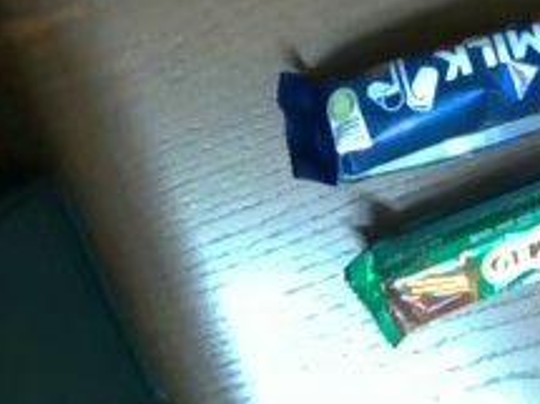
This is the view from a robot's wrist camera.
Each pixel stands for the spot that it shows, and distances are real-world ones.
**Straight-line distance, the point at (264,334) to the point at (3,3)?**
0.134 metres

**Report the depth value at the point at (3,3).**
0.265 metres

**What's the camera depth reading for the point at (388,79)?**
0.230 metres

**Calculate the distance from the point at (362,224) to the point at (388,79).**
0.058 metres

